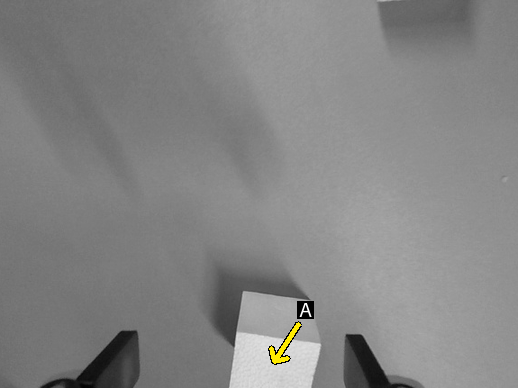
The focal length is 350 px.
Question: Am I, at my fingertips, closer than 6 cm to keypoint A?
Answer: No

